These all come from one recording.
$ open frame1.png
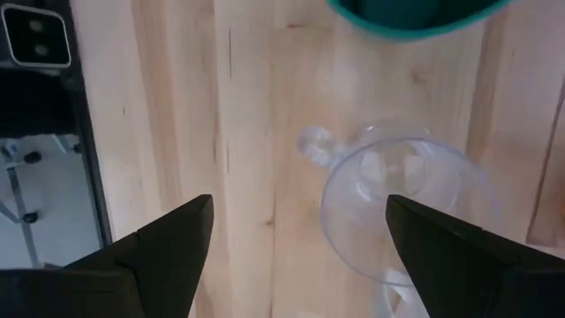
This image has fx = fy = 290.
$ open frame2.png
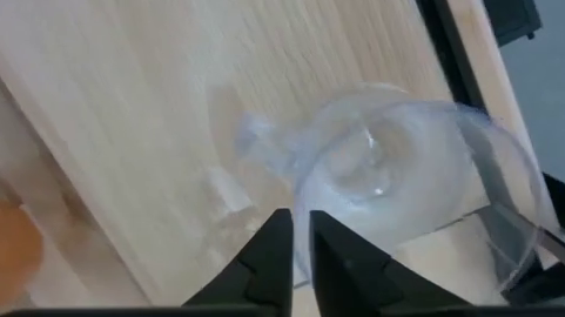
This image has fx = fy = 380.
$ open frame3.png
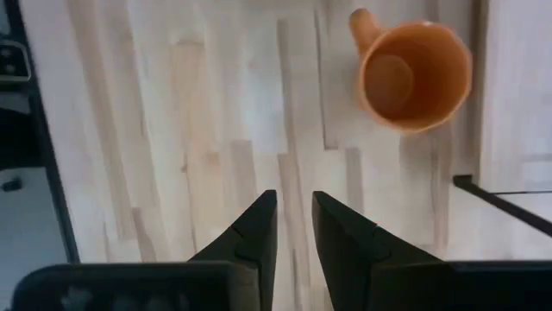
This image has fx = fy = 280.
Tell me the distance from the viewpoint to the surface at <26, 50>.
Roughly 0.349m.
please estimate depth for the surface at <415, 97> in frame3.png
0.299m, roughly.
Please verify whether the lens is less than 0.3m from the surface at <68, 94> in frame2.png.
yep
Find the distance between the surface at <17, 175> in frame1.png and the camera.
About 1.484m.
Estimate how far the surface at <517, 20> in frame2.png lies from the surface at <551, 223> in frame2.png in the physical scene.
I get 0.404m.
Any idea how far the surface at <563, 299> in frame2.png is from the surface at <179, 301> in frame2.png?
0.225m
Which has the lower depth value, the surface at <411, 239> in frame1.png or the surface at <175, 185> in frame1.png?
Should be the surface at <411, 239> in frame1.png.
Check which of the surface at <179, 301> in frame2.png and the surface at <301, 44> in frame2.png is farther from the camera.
Looks like the surface at <179, 301> in frame2.png.
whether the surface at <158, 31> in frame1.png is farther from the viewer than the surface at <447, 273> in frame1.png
yep
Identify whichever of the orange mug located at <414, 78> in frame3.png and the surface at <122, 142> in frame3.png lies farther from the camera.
The surface at <122, 142> in frame3.png, it's more distant.
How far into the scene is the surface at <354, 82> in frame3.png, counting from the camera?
The camera is 0.322m from the surface at <354, 82> in frame3.png.
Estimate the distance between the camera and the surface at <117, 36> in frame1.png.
That's 0.243m.
